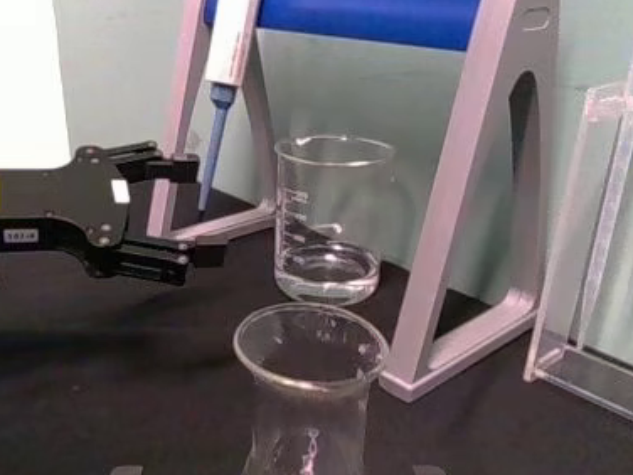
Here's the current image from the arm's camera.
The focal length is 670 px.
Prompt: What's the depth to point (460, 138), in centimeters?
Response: 39.0 cm.

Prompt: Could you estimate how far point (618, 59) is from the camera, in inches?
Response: 17.4 in.

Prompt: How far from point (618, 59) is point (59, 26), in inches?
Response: 33.2 in.

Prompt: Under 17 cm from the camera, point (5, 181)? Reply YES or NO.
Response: NO.

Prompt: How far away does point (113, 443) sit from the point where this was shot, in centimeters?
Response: 35.8 cm.

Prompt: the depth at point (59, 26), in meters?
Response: 1.008 m.

